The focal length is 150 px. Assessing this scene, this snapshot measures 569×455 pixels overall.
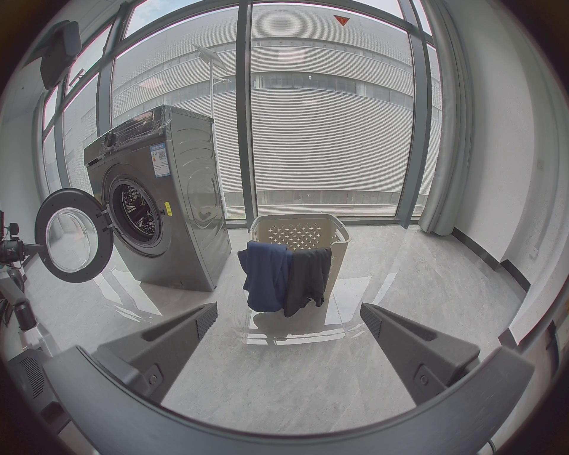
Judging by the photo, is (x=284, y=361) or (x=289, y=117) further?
(x=289, y=117)

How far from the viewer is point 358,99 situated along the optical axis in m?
0.910

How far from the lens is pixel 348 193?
1.313 m

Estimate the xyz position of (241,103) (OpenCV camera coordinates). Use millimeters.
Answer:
(-283, -801, 813)

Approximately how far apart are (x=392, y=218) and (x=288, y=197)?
1.098 m

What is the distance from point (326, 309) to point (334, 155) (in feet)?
3.605

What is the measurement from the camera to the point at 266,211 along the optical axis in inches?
53.62

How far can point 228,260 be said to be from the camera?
0.964 m

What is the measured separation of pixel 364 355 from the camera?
1.453 ft

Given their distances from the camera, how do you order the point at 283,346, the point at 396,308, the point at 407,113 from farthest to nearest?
1. the point at 407,113
2. the point at 396,308
3. the point at 283,346

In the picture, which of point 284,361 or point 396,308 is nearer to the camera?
point 284,361

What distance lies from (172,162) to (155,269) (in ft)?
1.896

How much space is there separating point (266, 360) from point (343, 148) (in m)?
1.418

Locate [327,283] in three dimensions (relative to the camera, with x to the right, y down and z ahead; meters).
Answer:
(0.184, 0.242, 0.628)

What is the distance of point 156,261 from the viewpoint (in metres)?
0.616

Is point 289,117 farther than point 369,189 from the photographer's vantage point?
No

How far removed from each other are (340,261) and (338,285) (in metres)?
0.283

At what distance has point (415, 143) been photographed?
3.300 ft

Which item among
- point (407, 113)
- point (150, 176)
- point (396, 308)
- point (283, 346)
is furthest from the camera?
point (407, 113)

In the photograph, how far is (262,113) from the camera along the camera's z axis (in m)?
0.960

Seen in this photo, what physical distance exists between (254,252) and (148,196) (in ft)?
1.561

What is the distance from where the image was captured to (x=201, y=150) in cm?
60.0

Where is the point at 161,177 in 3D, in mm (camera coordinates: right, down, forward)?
(-427, -171, 428)
